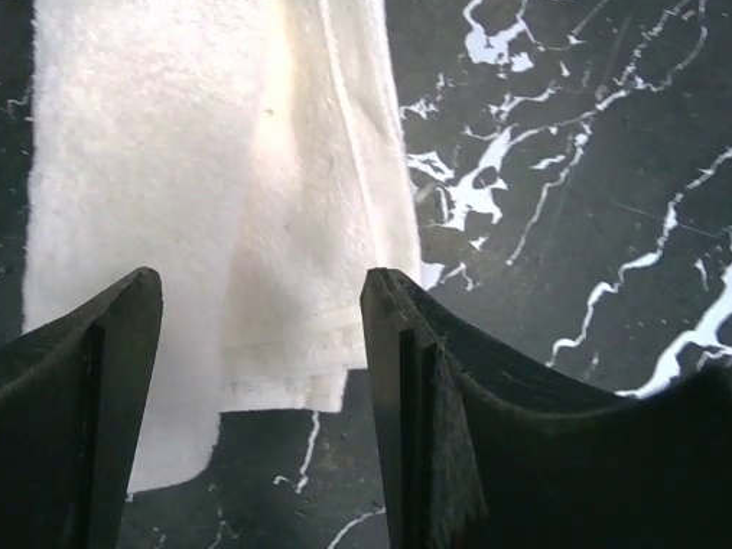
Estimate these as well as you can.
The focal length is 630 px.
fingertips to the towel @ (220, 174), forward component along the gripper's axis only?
5.8 centimetres

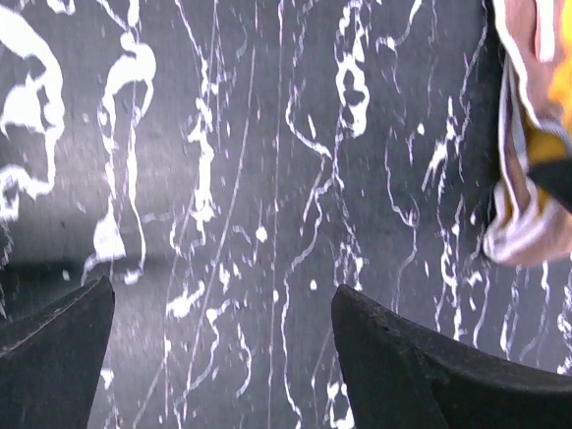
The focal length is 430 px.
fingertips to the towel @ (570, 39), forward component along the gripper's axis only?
22.1 centimetres

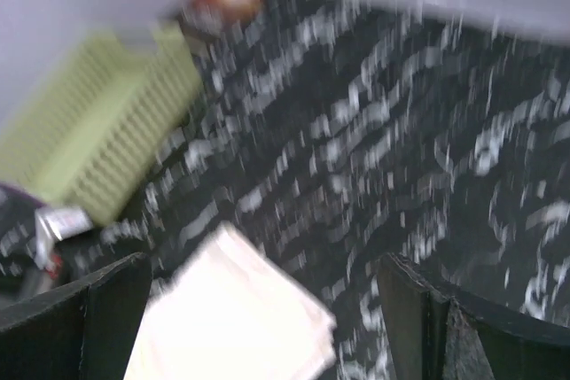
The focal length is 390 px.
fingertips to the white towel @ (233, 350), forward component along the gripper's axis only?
4.9 centimetres

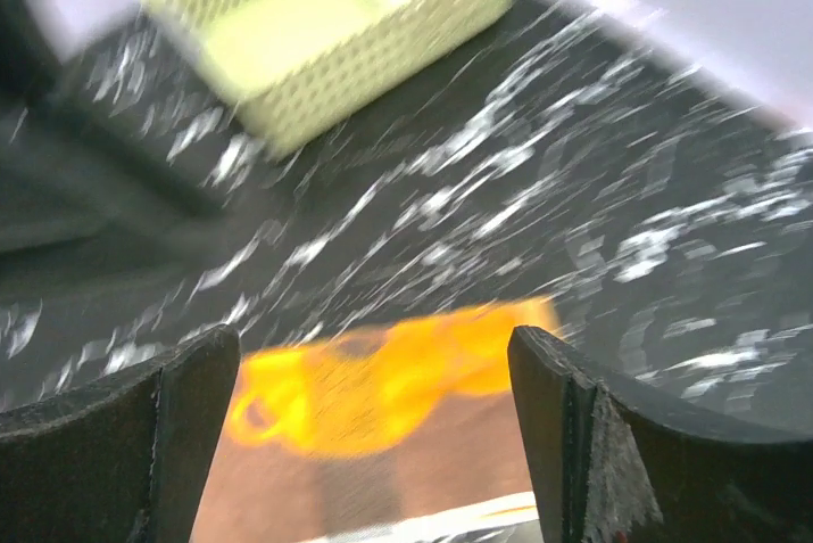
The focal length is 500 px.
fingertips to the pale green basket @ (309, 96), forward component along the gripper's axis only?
28.8 centimetres

